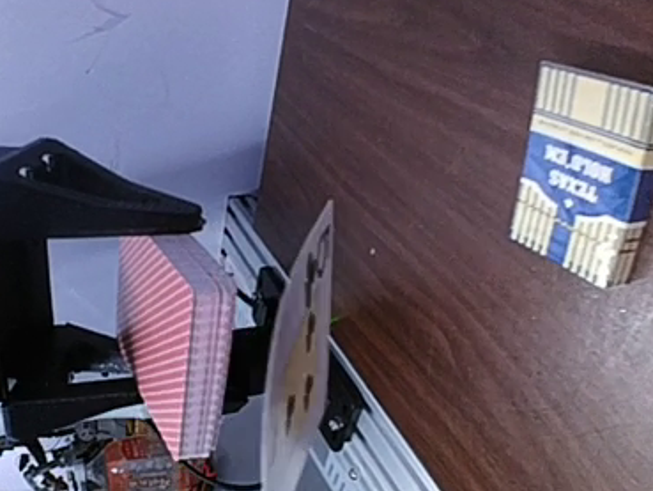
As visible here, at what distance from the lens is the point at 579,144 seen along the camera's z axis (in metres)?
0.256

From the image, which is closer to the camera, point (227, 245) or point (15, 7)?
point (15, 7)

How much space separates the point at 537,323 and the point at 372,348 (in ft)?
0.559

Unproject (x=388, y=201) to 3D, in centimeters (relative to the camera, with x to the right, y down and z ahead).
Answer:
(4.4, -3.1, 42.6)

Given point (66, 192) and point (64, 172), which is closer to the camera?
point (66, 192)

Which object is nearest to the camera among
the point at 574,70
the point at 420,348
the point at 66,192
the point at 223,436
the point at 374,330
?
the point at 66,192

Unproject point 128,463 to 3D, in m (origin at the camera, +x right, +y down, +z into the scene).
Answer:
(-0.295, 0.335, 0.841)

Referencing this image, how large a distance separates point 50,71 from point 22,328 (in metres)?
0.382

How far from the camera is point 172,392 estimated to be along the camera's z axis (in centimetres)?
18.3

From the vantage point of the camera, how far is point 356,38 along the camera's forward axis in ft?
1.437

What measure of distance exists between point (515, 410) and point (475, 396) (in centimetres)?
3.6

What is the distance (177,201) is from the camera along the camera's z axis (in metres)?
0.211

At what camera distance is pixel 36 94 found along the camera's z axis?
523 millimetres

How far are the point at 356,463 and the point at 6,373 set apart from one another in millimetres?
339

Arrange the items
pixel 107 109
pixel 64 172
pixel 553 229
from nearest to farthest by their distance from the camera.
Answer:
pixel 64 172
pixel 553 229
pixel 107 109

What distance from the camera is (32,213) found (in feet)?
0.594

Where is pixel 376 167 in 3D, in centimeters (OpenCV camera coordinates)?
(3.6, -5.6, 43.5)

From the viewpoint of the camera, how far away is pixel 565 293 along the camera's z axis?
295 mm

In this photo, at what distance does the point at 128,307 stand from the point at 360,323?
27.2 cm

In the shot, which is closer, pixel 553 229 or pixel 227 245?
pixel 553 229

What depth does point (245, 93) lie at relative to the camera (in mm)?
622

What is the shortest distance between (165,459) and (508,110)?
75.4 centimetres

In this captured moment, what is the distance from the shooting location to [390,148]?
417 mm
